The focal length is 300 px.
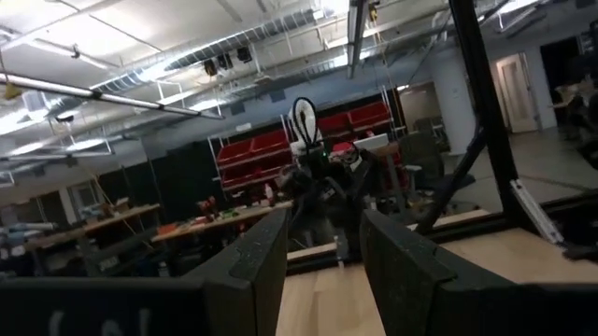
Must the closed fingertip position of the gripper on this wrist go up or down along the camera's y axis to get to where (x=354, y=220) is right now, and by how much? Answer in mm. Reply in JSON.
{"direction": "down", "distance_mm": 104}

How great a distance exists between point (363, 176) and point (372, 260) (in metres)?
0.681

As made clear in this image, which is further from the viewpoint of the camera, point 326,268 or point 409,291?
point 326,268

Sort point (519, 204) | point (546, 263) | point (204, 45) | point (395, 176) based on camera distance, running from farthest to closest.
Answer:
point (204, 45) > point (395, 176) > point (519, 204) > point (546, 263)

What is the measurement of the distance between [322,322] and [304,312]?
65 millimetres

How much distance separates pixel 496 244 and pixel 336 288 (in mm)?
351

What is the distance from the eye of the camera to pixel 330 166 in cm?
67.2

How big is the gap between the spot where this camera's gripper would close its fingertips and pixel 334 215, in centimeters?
50.0

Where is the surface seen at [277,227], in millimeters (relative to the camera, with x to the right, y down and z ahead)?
(-7, 16, 87)

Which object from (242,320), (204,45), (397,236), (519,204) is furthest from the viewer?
(204,45)

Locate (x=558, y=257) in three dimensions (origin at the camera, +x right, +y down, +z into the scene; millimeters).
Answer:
(449, 151, 523)

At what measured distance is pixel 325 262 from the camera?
783mm

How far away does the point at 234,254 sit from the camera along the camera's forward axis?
0.070m

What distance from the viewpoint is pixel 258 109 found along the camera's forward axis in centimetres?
504.3

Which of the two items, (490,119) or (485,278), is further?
(490,119)

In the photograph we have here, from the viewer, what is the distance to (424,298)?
0.208ft

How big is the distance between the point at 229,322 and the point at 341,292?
0.631 metres

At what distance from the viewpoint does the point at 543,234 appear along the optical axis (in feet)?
1.953

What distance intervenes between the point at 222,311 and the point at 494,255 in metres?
0.694

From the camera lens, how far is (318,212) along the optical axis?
598mm

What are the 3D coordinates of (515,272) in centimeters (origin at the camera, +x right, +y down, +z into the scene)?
(36.9, 17.5, 51.5)

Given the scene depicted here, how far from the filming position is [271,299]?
7.6 centimetres

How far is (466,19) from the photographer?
0.667 m

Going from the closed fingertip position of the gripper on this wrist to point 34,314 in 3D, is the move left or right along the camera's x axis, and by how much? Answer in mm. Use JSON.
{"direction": "left", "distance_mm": 41}

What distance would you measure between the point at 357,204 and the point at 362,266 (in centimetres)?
14.8

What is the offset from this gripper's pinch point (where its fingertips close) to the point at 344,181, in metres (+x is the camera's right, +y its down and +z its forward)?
(0.090, 0.006, 0.593)

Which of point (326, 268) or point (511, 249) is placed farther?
point (326, 268)
